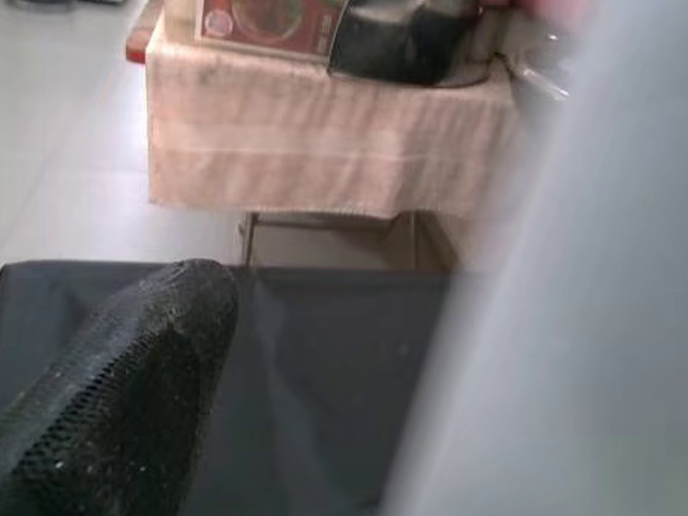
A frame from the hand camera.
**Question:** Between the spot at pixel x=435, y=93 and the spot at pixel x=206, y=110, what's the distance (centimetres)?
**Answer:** 30.4 centimetres.

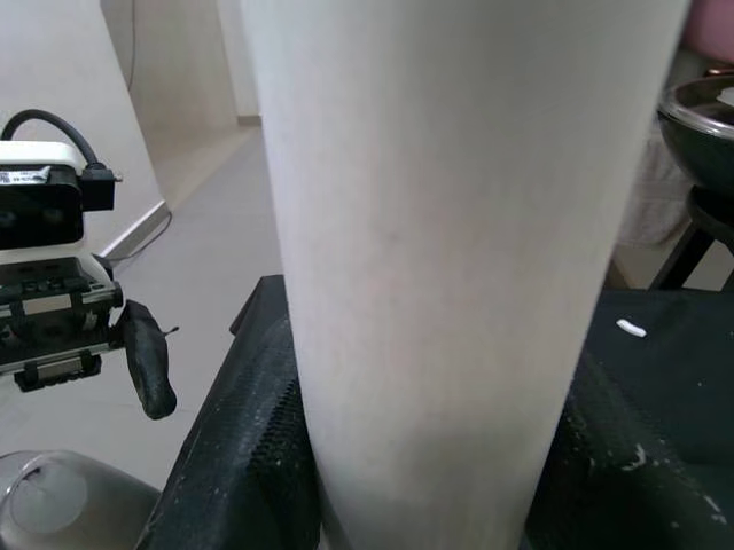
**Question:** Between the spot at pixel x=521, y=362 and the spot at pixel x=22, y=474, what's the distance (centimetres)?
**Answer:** 46.9 centimetres.

